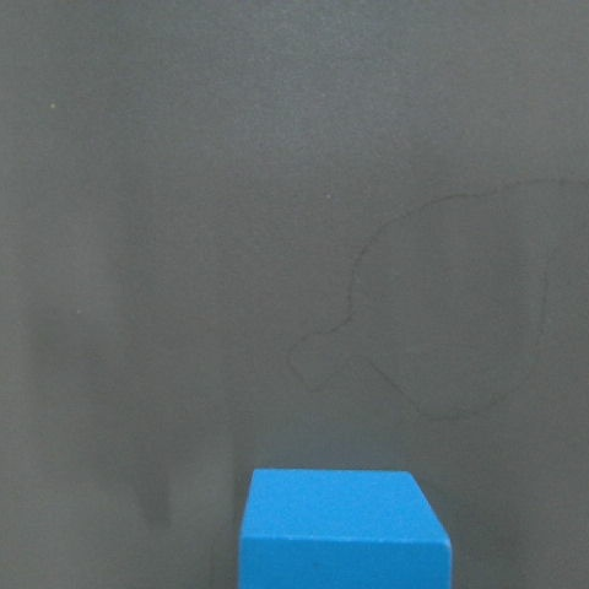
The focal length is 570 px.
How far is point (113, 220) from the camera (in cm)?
18.4
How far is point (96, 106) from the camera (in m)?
0.183
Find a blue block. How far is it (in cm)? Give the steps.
Pixel: (320, 528)
Endpoints: (242, 528), (442, 528)
Size in pixels = 442 − 242 = 200 px
Real size ≈ 4.9 cm
Distance = focal length × real size / size in pixels = 570 × 4.9 / 200 = 14.0 cm
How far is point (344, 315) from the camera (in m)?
0.183
